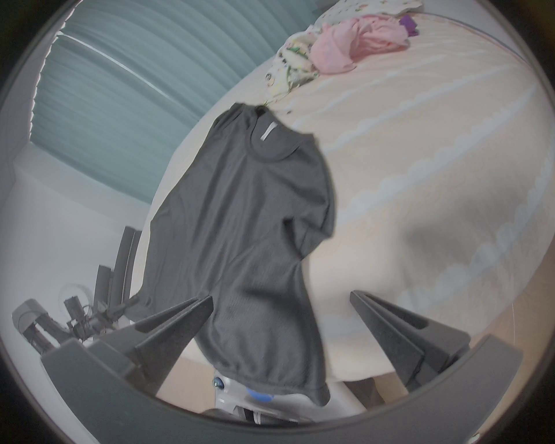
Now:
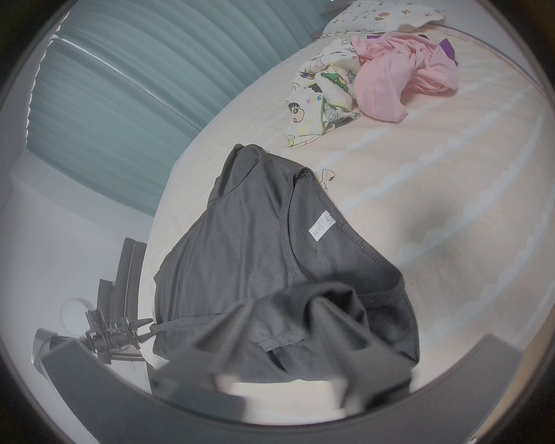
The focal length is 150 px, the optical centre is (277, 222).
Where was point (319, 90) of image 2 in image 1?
[286, 60]
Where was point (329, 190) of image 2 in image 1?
[286, 119]
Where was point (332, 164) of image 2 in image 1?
[292, 105]
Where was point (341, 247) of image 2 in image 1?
[289, 146]
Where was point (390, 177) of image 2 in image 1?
[331, 100]
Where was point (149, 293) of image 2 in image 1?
[142, 260]
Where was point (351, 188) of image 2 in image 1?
[302, 114]
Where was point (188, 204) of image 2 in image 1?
[183, 171]
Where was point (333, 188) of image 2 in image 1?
[288, 117]
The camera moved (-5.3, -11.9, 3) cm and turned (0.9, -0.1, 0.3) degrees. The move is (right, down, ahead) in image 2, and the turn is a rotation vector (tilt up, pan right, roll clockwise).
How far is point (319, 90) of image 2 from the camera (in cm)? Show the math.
In image 1: (286, 60)
Lens distortion: too large to triangulate
Estimated depth ≈ 19.9 cm
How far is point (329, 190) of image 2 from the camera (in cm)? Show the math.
In image 1: (286, 119)
Lens distortion: too large to triangulate
Estimated depth ≈ 18.3 cm
